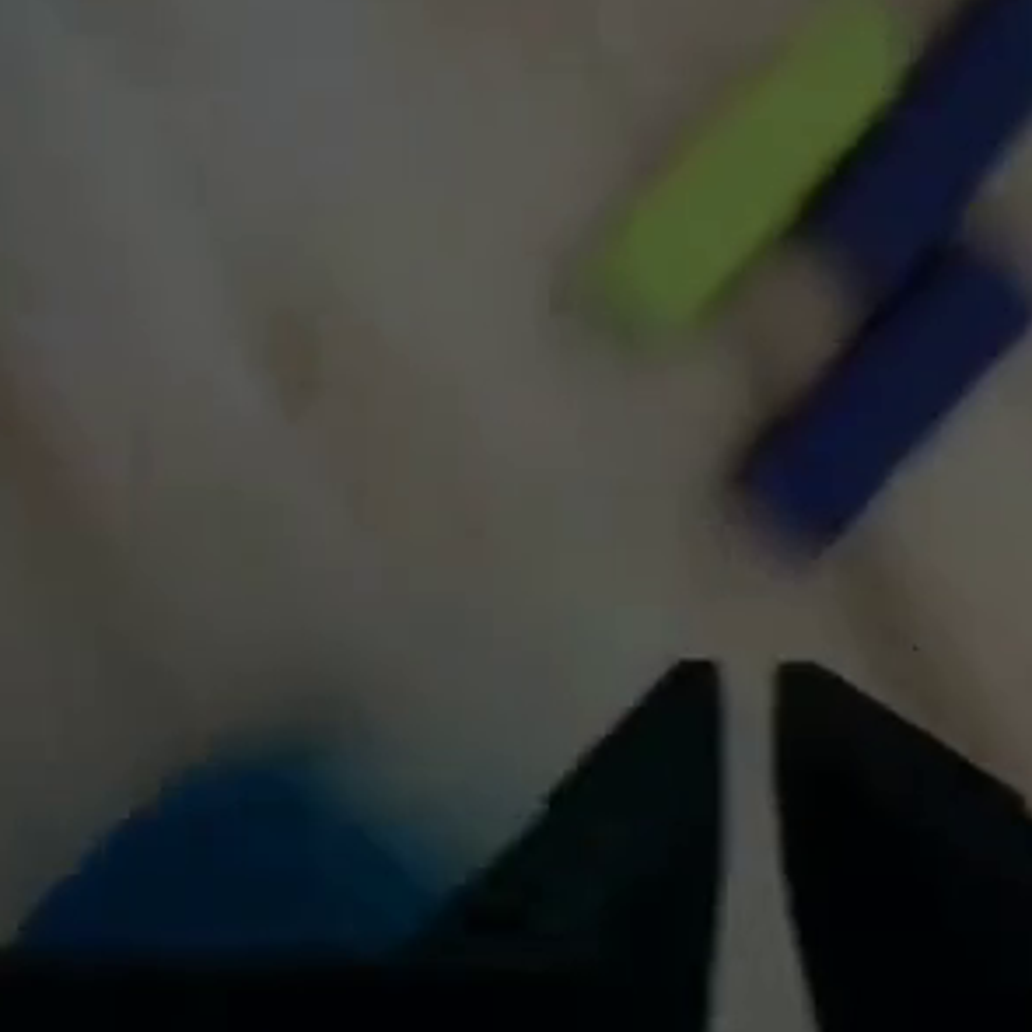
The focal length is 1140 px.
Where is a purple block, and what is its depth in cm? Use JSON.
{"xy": [890, 393], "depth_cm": 22.7}
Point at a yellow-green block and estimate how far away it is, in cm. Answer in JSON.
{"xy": [736, 166], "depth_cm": 21.8}
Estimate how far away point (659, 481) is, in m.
0.236
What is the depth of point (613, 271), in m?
0.216
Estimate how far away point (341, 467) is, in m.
0.225
